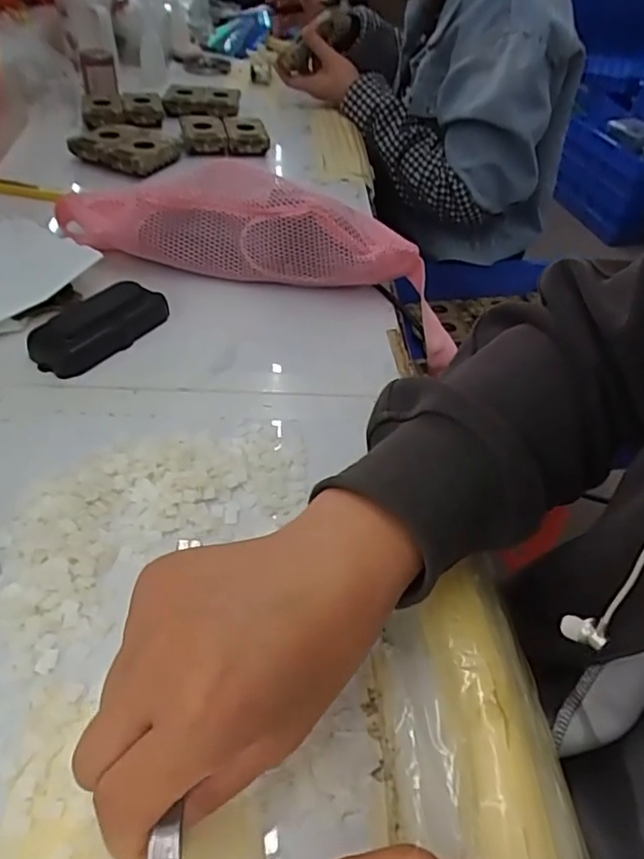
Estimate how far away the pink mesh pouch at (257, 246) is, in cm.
51.6
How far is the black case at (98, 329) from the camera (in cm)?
45.3
